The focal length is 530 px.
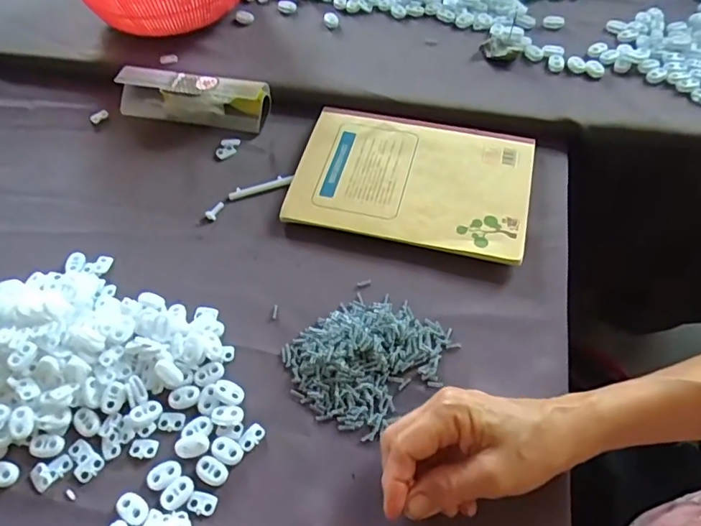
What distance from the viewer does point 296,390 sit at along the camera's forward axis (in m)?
0.385

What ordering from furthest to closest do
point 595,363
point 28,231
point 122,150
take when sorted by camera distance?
1. point 595,363
2. point 122,150
3. point 28,231

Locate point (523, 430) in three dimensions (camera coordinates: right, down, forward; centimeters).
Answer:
(9.7, 9.4, 29.6)

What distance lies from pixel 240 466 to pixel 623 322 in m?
0.788

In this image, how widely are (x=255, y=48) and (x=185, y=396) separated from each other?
397 millimetres

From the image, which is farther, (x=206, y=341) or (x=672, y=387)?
(x=206, y=341)

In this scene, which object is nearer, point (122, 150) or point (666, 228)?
point (122, 150)

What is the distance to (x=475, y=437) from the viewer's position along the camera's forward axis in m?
0.300

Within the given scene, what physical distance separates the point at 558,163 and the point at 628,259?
0.243 meters

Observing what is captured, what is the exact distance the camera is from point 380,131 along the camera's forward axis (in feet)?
1.694

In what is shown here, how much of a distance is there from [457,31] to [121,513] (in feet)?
1.858

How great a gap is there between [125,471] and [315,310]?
174mm

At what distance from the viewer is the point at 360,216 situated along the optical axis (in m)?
0.455

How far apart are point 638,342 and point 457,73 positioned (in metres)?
0.631

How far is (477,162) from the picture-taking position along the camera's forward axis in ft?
1.595

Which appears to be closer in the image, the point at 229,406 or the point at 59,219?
the point at 229,406

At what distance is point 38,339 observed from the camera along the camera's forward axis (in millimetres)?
390

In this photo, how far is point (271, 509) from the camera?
34.3 centimetres

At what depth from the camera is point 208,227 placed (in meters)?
0.474

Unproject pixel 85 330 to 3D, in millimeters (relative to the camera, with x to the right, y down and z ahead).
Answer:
(-201, 51, 399)

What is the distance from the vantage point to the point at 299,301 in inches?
16.78

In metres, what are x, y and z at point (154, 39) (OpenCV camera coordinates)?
(-0.223, -0.255, 0.601)

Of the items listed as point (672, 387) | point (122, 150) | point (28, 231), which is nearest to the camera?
point (672, 387)
